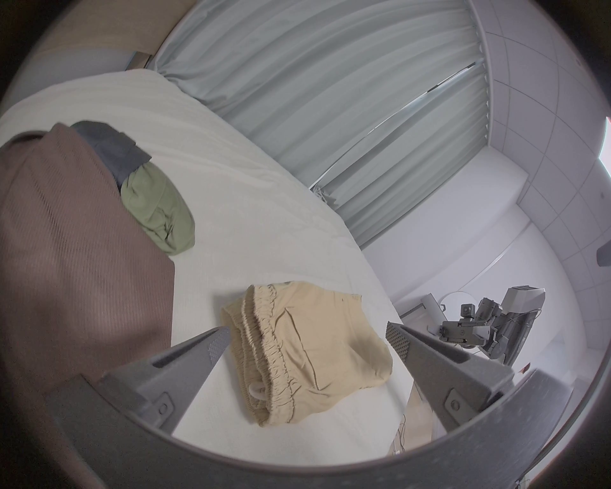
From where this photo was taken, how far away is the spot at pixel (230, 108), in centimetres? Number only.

75.5

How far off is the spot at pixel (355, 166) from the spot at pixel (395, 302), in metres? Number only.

1.890

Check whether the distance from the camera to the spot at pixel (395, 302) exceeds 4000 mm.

No

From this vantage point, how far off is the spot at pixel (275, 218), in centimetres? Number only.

47.7

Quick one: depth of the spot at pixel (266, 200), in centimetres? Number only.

50.6

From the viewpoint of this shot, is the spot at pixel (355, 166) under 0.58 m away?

No

